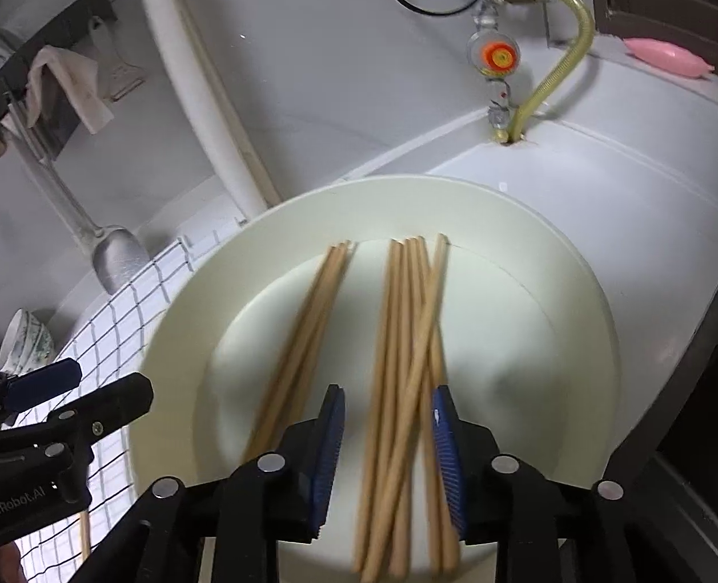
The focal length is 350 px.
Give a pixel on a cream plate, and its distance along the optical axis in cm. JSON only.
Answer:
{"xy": [569, 328], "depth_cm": 17.5}

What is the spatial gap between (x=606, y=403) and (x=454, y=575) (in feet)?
0.358

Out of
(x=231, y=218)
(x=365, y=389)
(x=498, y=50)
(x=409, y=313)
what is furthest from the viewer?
(x=231, y=218)

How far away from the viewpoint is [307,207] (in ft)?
0.916

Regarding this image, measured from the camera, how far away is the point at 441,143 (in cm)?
38.0

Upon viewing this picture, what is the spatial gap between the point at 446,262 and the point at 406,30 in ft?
0.822

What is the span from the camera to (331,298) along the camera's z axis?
0.881 ft

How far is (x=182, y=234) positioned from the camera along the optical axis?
0.505 m

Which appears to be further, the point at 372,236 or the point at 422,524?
the point at 372,236

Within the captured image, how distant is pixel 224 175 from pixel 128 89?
0.714 feet

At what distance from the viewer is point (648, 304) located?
206mm

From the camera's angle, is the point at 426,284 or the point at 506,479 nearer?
the point at 506,479

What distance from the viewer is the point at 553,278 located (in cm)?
18.7

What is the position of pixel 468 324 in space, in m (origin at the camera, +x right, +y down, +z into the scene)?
(0.071, 0.021, 0.219)

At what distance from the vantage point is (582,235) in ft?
0.884

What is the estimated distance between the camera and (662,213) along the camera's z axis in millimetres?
253

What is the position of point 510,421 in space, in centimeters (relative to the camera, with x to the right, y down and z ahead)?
(8.3, 7.1, 17.0)

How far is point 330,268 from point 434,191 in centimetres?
10.3
